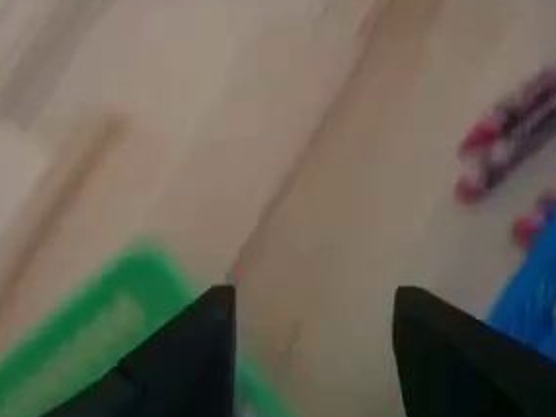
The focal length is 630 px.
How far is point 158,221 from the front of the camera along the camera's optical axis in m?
0.236

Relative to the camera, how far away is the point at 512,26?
231mm

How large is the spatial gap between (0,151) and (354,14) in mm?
156

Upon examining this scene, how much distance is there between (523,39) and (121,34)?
161 millimetres

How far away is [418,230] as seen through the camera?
214 millimetres

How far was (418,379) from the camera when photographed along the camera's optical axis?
9.4 centimetres

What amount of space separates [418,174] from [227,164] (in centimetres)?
7.0

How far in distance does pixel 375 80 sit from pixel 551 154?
67 millimetres

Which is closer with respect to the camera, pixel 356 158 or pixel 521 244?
pixel 521 244

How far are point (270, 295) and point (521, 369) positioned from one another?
0.146m

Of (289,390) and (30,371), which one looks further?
(289,390)

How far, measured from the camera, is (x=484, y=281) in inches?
8.03

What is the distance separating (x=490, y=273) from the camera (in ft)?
0.670

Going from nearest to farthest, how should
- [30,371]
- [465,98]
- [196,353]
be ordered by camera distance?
[196,353] < [30,371] < [465,98]

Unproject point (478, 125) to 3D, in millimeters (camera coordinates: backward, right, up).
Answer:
(-219, 69, 29)

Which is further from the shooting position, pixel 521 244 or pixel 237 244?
pixel 237 244

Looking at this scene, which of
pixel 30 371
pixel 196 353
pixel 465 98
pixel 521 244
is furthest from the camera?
pixel 465 98

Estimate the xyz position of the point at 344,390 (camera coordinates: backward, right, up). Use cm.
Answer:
(-20.2, 2.1, -5.8)

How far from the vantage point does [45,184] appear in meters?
0.252

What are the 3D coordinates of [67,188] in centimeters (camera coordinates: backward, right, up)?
(-24.9, -8.4, 0.8)

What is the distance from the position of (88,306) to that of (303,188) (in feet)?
0.295

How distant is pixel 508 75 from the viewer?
0.225 meters

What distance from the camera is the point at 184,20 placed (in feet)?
0.866
